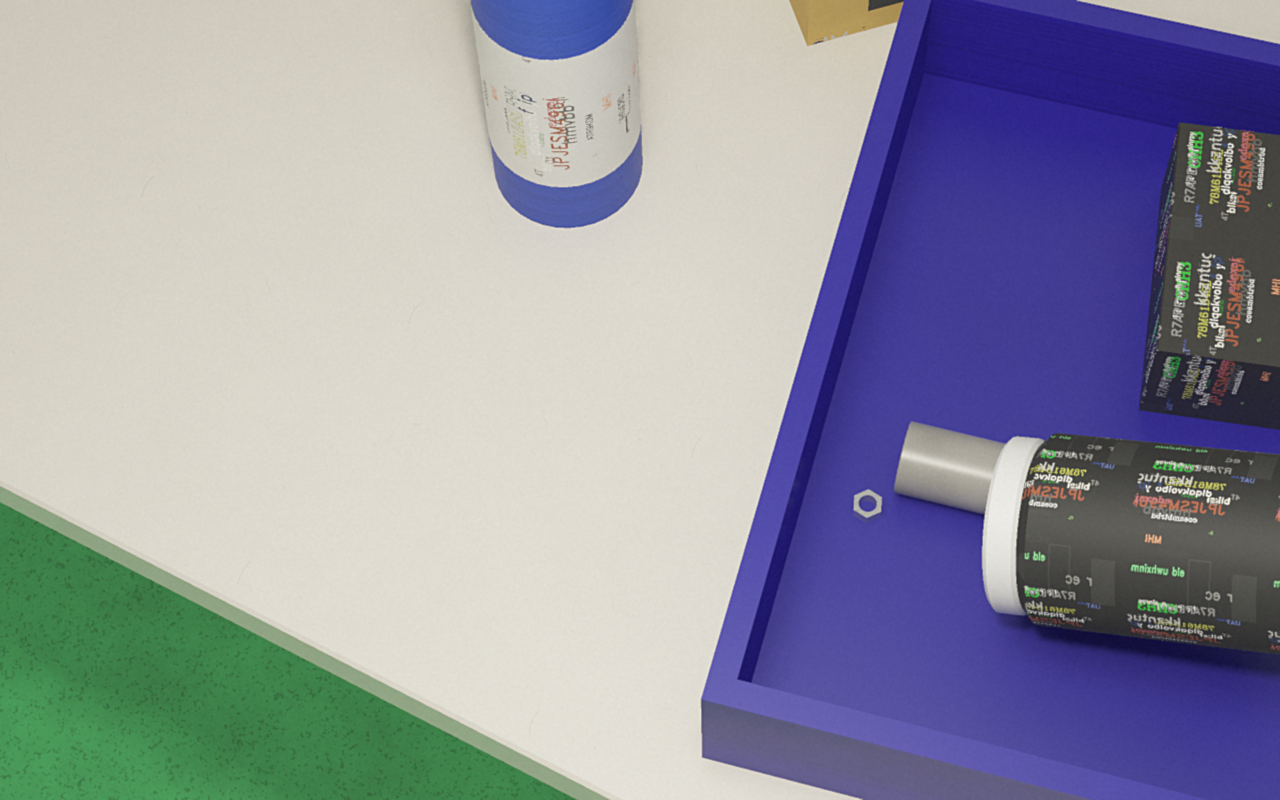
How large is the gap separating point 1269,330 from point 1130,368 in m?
0.09

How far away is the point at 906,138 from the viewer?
1409 mm

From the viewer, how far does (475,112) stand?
1.43m

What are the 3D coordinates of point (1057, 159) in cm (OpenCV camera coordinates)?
(21.1, -12.2, 140.1)

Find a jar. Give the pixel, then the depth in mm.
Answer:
(1137, 539), 1183 mm

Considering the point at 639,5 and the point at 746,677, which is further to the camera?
the point at 639,5

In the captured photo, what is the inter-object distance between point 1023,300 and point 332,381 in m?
0.34

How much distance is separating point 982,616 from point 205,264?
425mm

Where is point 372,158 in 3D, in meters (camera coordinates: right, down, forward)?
(-0.137, -0.123, 1.415)

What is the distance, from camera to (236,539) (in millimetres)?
1320

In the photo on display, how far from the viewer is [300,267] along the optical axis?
138.7 centimetres

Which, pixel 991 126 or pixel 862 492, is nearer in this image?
pixel 862 492

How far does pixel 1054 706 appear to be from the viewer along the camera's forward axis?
1268mm

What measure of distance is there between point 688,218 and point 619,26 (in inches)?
6.13

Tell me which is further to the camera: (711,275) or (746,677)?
(711,275)

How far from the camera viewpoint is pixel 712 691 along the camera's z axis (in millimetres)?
1199

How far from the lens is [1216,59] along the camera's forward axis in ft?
4.42

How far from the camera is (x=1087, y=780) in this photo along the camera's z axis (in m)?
1.18
